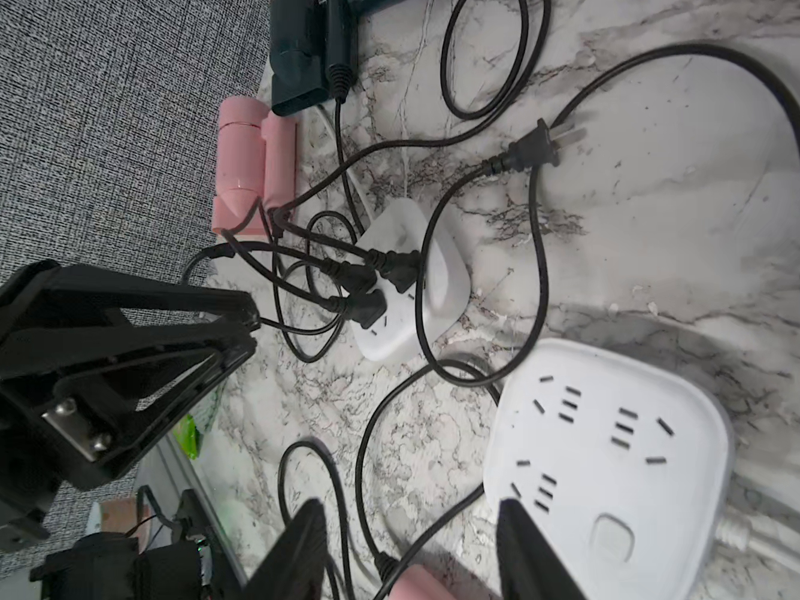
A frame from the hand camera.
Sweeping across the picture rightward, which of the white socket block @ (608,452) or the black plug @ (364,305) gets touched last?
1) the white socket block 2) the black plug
1)
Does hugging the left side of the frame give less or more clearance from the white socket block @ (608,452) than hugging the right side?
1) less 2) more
2)
